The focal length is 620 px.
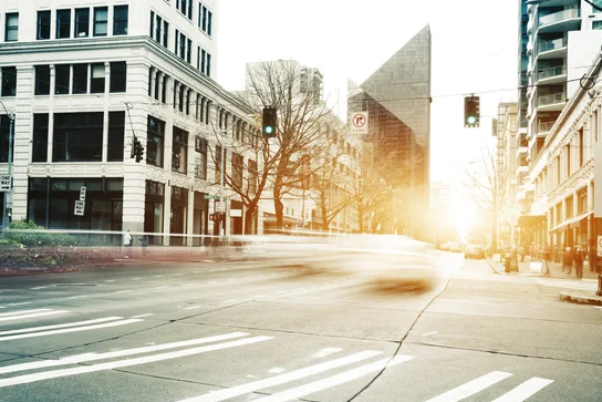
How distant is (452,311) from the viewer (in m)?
14.1

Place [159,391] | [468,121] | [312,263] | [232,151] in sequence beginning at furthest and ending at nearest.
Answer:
1. [232,151]
2. [312,263]
3. [468,121]
4. [159,391]

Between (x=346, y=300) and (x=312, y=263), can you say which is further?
(x=312, y=263)

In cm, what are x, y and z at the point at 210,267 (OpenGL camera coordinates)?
(-427, -314, -2928)

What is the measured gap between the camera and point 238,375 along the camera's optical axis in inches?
282

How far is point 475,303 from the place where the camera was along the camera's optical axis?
16185mm

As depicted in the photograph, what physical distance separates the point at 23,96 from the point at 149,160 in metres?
10.4

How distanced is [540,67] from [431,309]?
214 ft

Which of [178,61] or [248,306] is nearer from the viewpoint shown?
[248,306]

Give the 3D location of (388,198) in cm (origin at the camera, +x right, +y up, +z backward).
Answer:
(1052, 27, -7400)

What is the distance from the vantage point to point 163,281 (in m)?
20.1

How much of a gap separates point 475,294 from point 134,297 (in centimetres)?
1057

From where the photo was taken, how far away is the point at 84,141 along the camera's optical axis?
44.3 meters

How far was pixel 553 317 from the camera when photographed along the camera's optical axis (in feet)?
45.7

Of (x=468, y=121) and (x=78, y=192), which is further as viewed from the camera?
(x=78, y=192)

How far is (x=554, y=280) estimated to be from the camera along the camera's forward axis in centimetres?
3043

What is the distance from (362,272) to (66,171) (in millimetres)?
25620

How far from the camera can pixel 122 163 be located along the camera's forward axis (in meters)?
43.3

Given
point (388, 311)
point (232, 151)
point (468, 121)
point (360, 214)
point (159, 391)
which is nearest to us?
point (159, 391)

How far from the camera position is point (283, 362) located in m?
7.99

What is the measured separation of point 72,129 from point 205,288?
30.7m

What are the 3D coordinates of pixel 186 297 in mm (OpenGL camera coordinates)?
(-2843, -2390, -15357)

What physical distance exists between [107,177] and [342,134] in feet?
63.4
